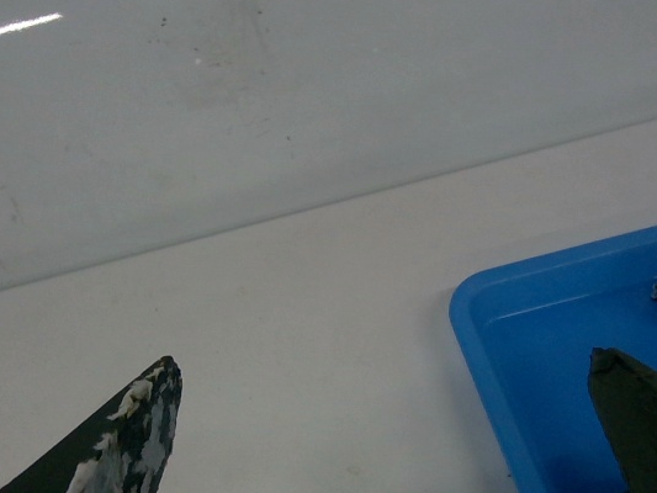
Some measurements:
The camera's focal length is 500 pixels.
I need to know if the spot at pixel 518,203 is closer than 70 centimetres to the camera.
Yes
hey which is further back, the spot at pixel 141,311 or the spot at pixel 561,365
spot at pixel 141,311
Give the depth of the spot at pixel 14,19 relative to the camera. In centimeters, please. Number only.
40.1
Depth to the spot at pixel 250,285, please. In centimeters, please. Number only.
42.6
